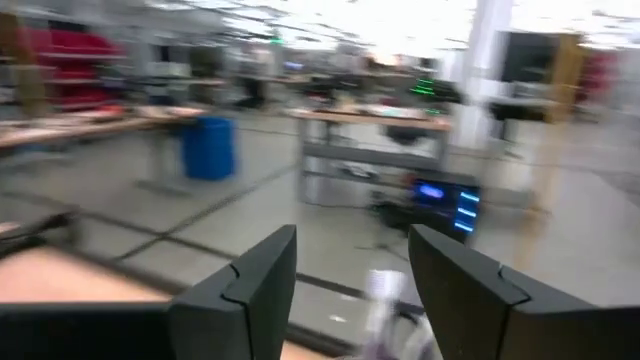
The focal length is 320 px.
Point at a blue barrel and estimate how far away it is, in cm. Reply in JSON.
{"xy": [208, 147], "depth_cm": 322.9}
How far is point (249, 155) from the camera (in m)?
4.37
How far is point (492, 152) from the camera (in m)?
3.44
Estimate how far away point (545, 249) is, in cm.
222.9
